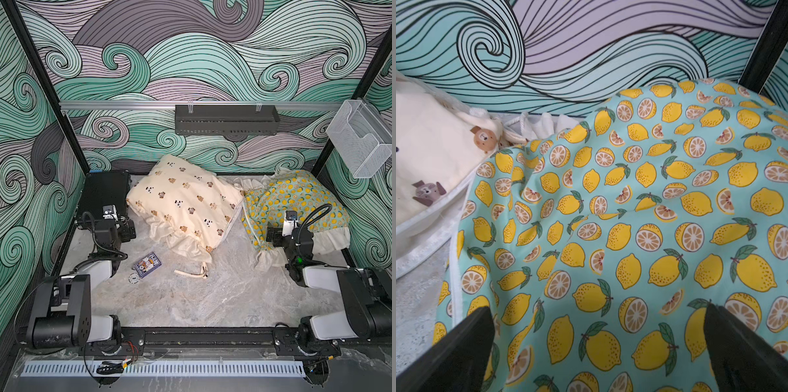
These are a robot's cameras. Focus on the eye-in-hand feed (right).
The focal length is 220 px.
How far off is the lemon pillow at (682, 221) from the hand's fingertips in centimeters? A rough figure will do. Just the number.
11
